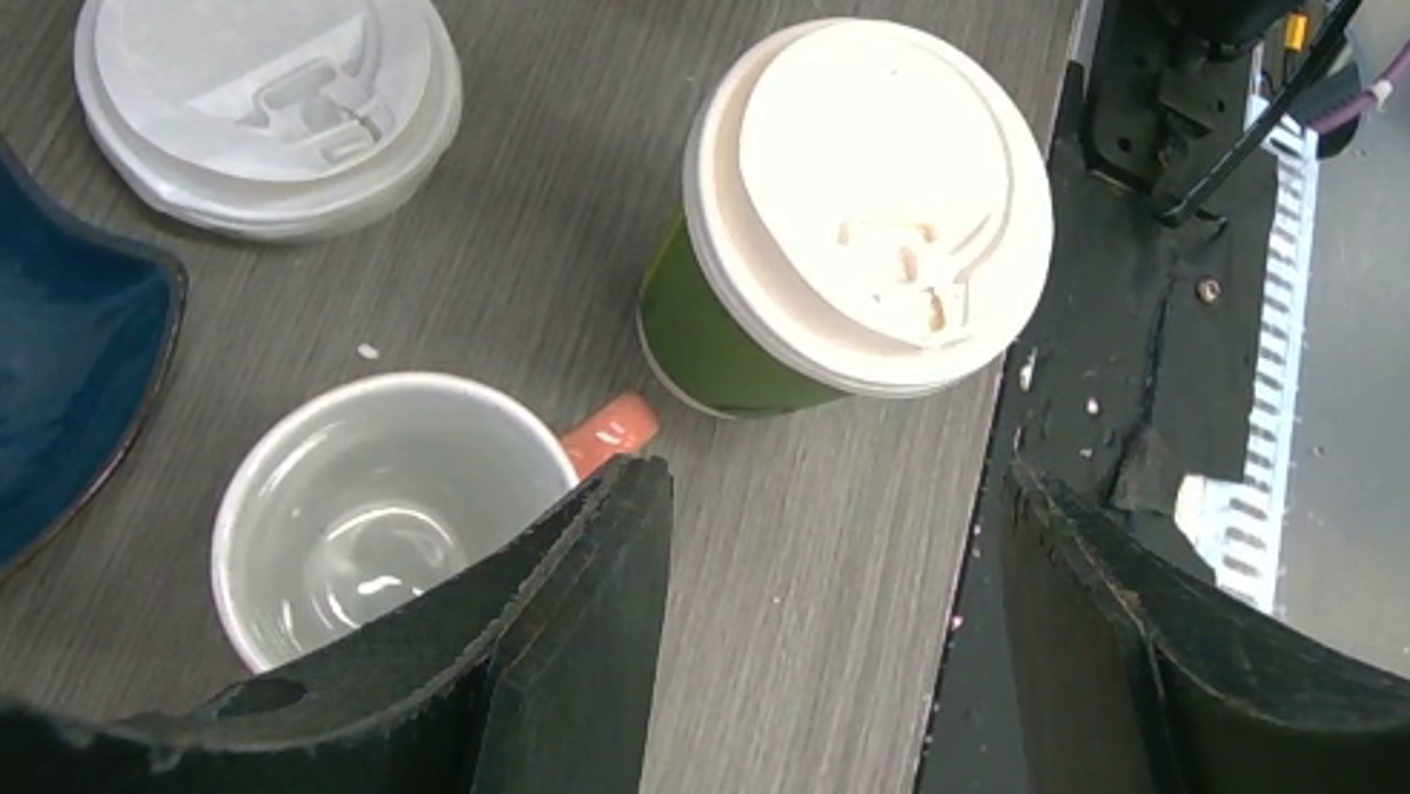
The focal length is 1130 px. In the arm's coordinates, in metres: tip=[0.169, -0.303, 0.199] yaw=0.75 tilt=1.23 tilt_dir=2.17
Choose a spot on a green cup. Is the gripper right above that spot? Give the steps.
Green cup: at (858, 245)
Spot straight below the gripper: (577, 604)
Offset right in the image ~ 0.033 m
Offset up in the image ~ 0.066 m
Image right, in the arm's axes = (cos(yaw), sin(yaw)) = (cos(0.75), sin(0.75)) = (0.732, 0.682)
Image up, in the arm's axes = (-sin(yaw), cos(yaw)) = (-0.682, 0.732)
Move = offset right * image right + offset up * image up = 0.033 * (0.732, 0.682) + 0.066 * (-0.682, 0.732) = (-0.021, 0.071) m
Target = tip + move = (0.169, -0.303) + (-0.021, 0.071) = (0.148, -0.232) m
Distance to move = sqrt((-0.021)**2 + 0.071**2) = 0.074 m
Lined up (within 0.02 m)? 0.074 >= 0.02, so no
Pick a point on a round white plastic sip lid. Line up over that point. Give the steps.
Round white plastic sip lid: at (270, 93)
Spot straight below the gripper: (577, 604)
Offset right in the image ~ -0.093 m
Offset up in the image ~ 0.121 m
Image right, in the arm's axes = (cos(yaw), sin(yaw)) = (cos(0.75), sin(0.75)) = (0.732, 0.682)
Image up, in the arm's axes = (-sin(yaw), cos(yaw)) = (-0.682, 0.732)
Move = offset right * image right + offset up * image up = -0.093 * (0.732, 0.682) + 0.121 * (-0.682, 0.732) = (-0.151, 0.025) m
Target = tip + move = (0.169, -0.303) + (-0.151, 0.025) = (0.018, -0.278) m
Distance to move = sqrt((-0.151)**2 + 0.025**2) = 0.153 m
Lined up before moving (within 0.02 m)? 0.153 >= 0.02, so no
